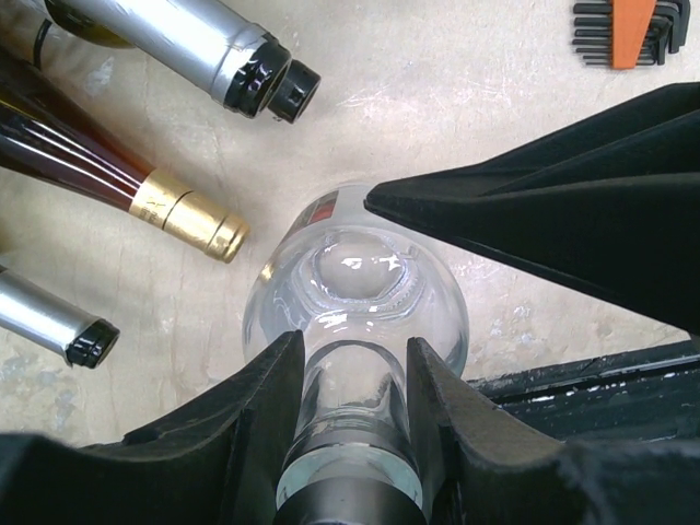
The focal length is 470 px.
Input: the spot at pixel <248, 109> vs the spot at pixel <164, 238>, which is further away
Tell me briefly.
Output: That would be the spot at pixel <164, 238>.
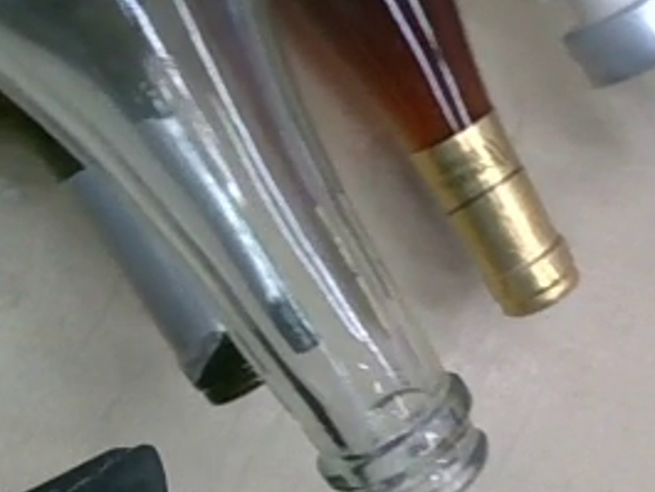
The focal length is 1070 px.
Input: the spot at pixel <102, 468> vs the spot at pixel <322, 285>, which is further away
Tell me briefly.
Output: That would be the spot at pixel <322, 285>.
